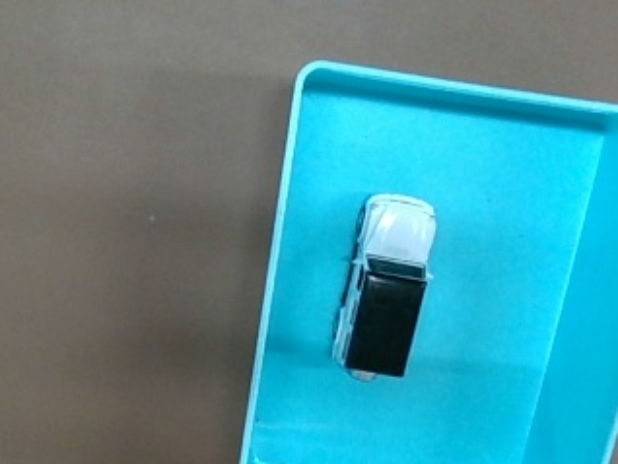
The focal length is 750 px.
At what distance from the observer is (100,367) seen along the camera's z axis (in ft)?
1.84

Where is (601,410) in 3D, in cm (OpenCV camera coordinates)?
(19.4, 11.9, 50.5)

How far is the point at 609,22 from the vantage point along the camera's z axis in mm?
541

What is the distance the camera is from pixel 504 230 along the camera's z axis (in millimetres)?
565

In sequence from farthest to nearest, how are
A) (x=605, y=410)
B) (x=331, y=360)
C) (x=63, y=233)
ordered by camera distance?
(x=331, y=360), (x=63, y=233), (x=605, y=410)

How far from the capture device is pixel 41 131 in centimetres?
52.4

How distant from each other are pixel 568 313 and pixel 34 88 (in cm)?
41.8

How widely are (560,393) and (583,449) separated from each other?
0.05 meters

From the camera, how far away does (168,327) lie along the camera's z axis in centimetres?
55.9

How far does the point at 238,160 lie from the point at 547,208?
228 mm

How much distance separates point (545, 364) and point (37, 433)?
0.40 m

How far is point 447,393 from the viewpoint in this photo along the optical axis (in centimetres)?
58.7

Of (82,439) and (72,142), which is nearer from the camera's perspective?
(72,142)

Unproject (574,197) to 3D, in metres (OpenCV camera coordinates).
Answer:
(0.192, -0.024, 0.564)

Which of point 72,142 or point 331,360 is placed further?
point 331,360

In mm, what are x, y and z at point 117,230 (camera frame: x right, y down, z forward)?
(-140, -1, 542)

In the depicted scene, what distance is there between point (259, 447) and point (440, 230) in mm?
219

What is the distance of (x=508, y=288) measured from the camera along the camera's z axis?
574mm

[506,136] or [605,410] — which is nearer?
[605,410]

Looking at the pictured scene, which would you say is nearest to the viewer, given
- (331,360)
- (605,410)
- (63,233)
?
(605,410)

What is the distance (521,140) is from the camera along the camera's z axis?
1.814 ft

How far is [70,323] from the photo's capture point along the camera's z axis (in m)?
0.55

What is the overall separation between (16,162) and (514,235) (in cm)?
36.5
